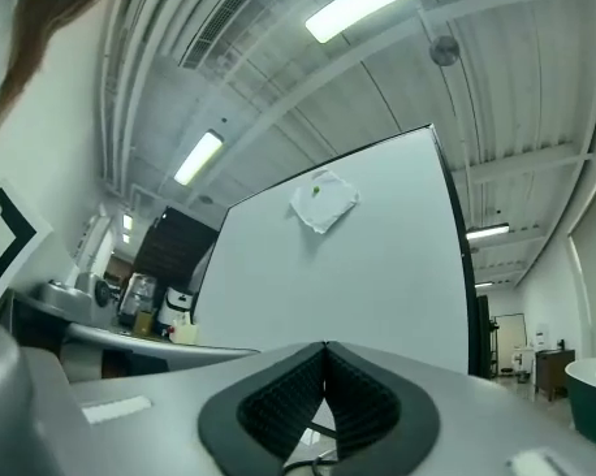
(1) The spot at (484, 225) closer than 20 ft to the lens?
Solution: Yep.
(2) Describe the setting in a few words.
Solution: indoor room with a white beamed ceiling
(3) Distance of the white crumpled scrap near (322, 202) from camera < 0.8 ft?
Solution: Nope.
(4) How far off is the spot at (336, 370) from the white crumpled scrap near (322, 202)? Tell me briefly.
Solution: Approximately 1.9 ft.
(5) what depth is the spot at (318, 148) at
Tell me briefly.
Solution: Depth: 6.5 ft.
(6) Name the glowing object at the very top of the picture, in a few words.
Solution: a ceiling light
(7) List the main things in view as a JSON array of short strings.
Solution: ["white board with dark edges", "crumpled white cloth or paper", "ceiling lights", "ceiling pipes", "air vent", "black gripper fingers", "counter with assorted items", "wooden cabinet", "dark green container"]
